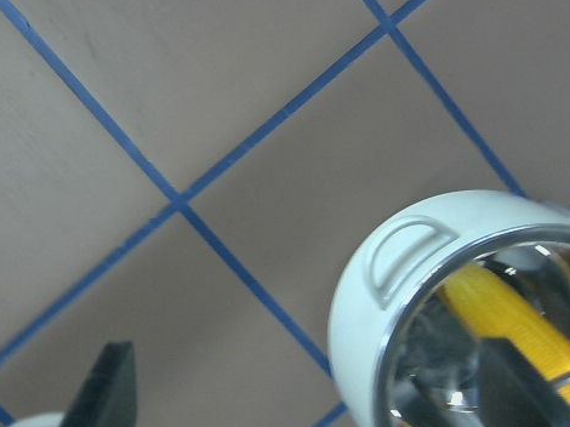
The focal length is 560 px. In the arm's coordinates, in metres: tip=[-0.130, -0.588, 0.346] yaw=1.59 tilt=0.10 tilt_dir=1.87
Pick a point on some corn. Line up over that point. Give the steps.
Corn: at (488, 306)
Going straight down, the gripper lands at: (236, 188)
Error right in the image ≈ 0.185 m
Error up in the image ≈ -0.082 m
Image right, in the arm's axes = (cos(yaw), sin(yaw)) = (cos(1.59), sin(1.59)) = (-0.019, 1.000)
Image up, in the arm's axes = (-sin(yaw), cos(yaw)) = (-1.000, -0.019)
Move = error right × image right + error up × image up = 0.185 × (-0.019, 1.000) + (-0.082) × (-1.000, -0.019) = (0.078, 0.187) m
Target = tip + move = (-0.130, -0.588) + (0.078, 0.187) = (-0.052, -0.401) m
Length of the move = √(0.078² + 0.187²) = 0.203 m
Lined up before the move (within 0.02 m)? 0.203 ≥ 0.02, so no
